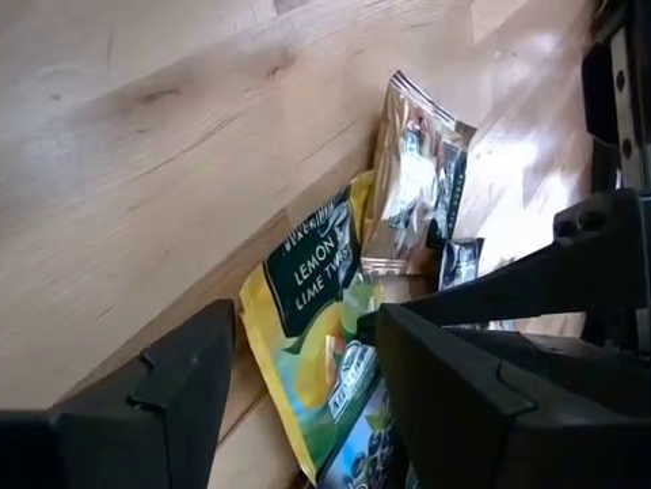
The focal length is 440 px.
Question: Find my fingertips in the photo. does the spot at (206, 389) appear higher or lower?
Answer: Lower

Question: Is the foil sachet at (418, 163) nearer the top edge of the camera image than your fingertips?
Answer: Yes

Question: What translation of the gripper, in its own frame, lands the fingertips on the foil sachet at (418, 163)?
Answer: Right 38 mm, up 32 mm, forward 51 mm

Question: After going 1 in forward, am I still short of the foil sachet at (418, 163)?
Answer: Yes

